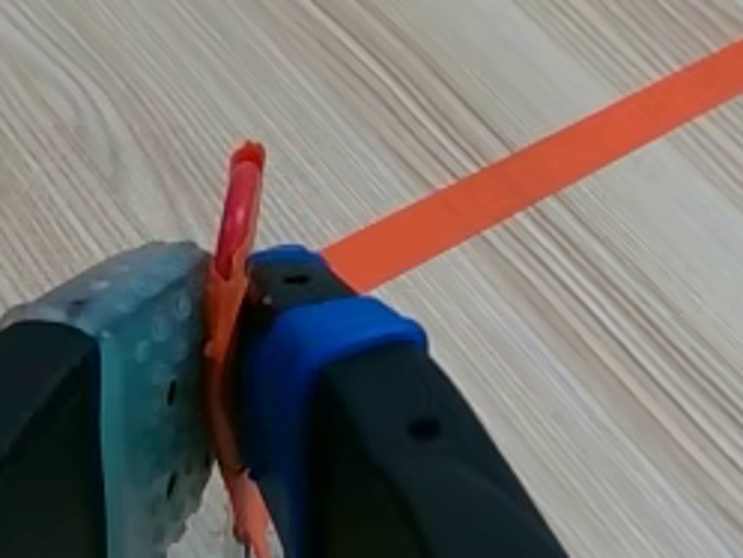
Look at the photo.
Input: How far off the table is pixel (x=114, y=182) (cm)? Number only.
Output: 0.0
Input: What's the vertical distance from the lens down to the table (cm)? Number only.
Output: 28.2
